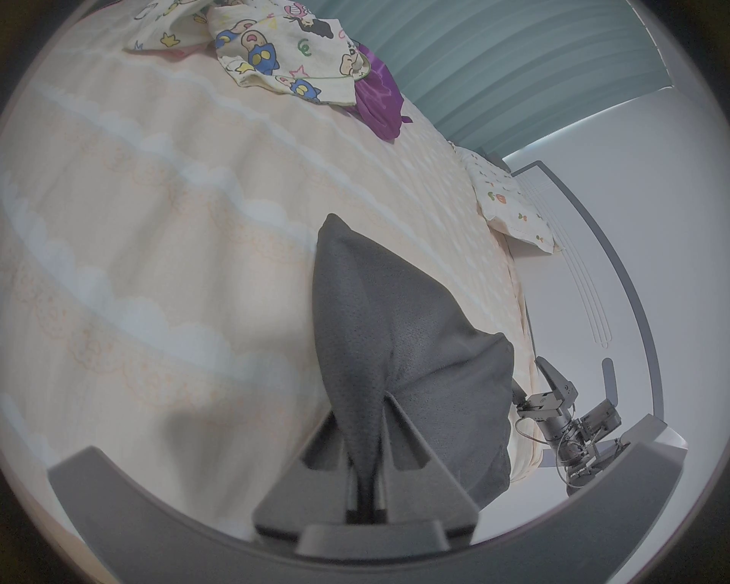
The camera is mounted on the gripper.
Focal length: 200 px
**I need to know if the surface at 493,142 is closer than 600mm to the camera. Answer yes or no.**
no

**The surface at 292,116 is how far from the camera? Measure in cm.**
13.7cm

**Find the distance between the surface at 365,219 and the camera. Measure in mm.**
157mm

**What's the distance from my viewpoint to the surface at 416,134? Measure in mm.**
428mm

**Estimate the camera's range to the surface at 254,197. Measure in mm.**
97mm

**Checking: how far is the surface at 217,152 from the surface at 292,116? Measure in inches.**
3.7in

